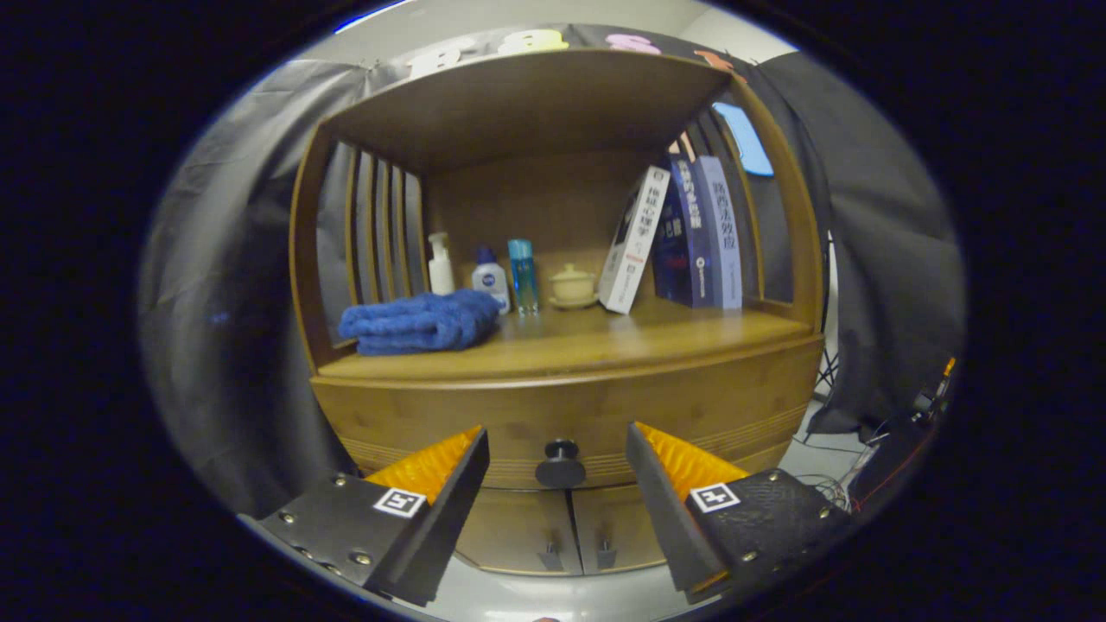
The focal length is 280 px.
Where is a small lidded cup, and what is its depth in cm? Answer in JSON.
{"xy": [573, 284], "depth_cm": 43.6}
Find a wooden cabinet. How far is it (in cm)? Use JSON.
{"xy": [562, 405], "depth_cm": 20.9}
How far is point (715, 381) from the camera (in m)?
0.20
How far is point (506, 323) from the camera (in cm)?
40.7
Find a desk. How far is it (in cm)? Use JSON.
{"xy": [657, 332], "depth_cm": 27.3}
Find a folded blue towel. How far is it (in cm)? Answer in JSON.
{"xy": [421, 322], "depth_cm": 26.6}
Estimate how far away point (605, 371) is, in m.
0.21
